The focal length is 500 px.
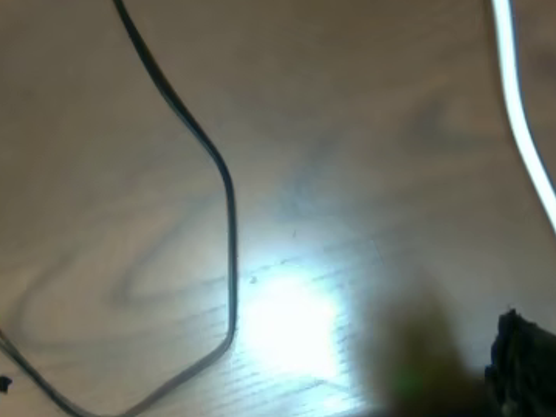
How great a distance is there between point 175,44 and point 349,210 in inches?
6.07

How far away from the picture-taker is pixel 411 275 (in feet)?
1.118

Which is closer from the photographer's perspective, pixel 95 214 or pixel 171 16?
pixel 171 16

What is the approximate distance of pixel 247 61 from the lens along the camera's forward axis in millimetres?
314

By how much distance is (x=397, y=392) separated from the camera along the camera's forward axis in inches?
14.27

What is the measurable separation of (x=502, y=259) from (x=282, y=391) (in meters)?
0.173

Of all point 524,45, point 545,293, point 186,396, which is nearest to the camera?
point 524,45

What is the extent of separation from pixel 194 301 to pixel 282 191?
0.102m

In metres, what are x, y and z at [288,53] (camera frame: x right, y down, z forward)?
(0.006, -0.096, 0.311)

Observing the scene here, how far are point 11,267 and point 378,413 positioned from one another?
28.8 centimetres

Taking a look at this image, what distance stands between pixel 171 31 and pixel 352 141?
5.30 inches

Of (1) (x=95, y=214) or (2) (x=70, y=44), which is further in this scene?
(1) (x=95, y=214)

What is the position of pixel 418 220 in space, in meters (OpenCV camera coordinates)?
(0.088, 0.008, 0.332)

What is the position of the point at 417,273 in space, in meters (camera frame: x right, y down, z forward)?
(0.089, 0.042, 0.340)

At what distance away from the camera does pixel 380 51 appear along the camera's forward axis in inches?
12.14

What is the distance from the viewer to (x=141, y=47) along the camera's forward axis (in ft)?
1.033

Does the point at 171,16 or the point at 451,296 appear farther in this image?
the point at 451,296

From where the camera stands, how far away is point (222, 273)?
34.9 centimetres

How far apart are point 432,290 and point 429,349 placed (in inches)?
1.67

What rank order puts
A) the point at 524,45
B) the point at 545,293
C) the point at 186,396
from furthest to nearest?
the point at 186,396
the point at 545,293
the point at 524,45

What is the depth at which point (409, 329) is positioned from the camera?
13.80 inches

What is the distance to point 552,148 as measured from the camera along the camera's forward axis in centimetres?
31.6

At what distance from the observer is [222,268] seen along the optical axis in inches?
13.72
